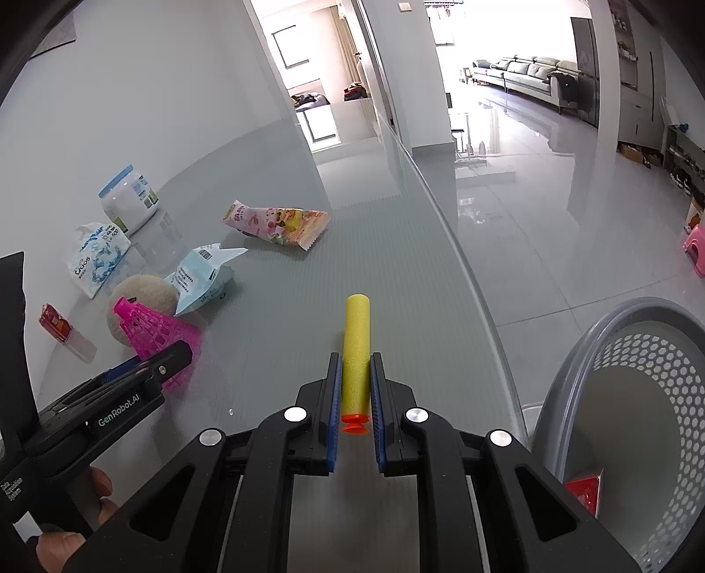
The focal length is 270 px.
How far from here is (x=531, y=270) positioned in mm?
1001

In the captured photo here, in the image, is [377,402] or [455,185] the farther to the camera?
[455,185]

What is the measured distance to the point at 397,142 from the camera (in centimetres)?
34.6

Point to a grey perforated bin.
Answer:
(617, 335)

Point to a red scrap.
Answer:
[584,494]

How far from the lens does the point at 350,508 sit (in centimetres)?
9.8

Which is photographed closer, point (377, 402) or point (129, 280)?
point (377, 402)

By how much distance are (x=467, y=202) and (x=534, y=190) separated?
0.520m

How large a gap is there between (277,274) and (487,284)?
3.336 ft

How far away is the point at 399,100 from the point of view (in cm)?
162.9

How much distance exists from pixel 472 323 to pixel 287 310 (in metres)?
0.122

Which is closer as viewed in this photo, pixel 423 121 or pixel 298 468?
pixel 298 468

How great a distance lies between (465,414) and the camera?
113mm

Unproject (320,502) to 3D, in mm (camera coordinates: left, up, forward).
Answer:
(16, -96, 103)

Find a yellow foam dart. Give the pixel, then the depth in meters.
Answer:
(356, 348), 0.122 meters

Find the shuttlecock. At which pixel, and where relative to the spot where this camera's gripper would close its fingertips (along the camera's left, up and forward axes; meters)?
[154, 331], offset (0.140, 0.015, 0.022)

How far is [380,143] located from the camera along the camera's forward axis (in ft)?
1.160

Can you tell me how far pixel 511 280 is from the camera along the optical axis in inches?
39.49

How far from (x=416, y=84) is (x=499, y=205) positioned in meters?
1.143

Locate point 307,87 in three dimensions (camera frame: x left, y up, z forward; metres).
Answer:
(0.948, 4.343, 4.213)

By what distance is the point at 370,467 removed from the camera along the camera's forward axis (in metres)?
0.109
